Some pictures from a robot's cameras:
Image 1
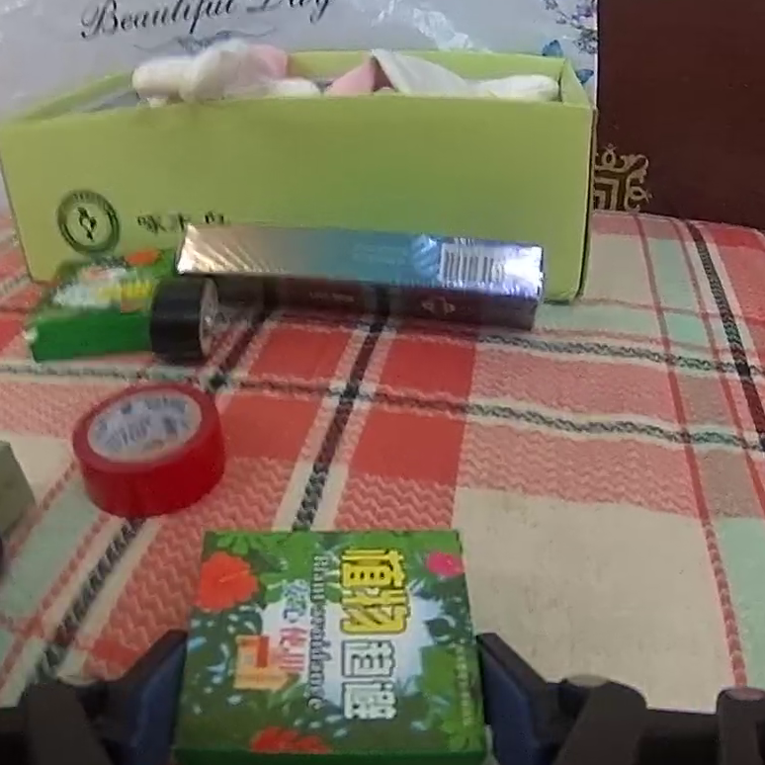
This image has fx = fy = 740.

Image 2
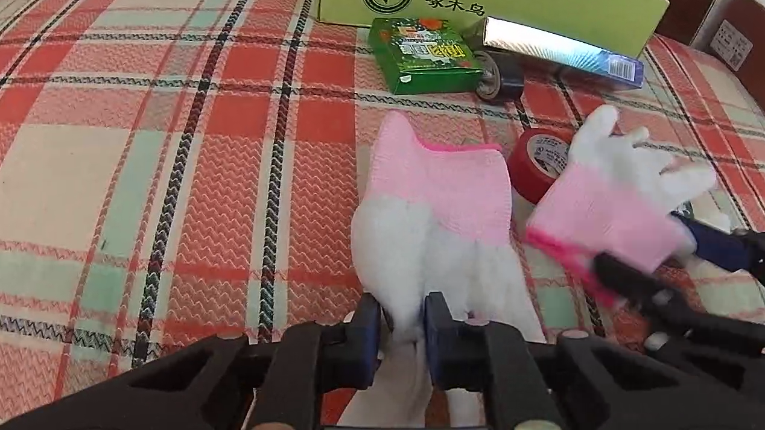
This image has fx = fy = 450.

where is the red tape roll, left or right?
right
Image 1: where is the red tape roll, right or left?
left
